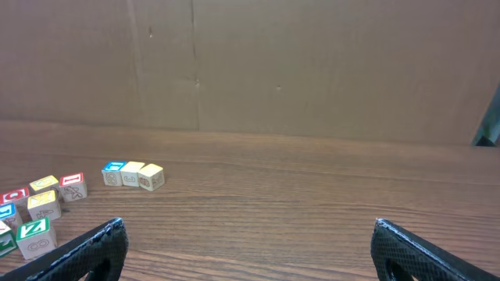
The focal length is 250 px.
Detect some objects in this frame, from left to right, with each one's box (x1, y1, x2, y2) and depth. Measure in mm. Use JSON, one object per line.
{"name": "wooden alphabet block", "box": [0, 187, 30, 215], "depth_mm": 351}
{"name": "wooden alphabet block", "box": [16, 217, 57, 260], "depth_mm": 293}
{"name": "wooden alphabet block", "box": [28, 190, 61, 220], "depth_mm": 340}
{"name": "wooden alphabet block", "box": [30, 175, 61, 199], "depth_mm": 381}
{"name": "wooden alphabet block", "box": [60, 173, 88, 202], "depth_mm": 387}
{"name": "wooden alphabet block", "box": [102, 161, 127, 186], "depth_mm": 421}
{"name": "wooden alphabet block", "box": [120, 162, 145, 187], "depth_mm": 417}
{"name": "wooden alphabet block", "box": [138, 164, 165, 191], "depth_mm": 409}

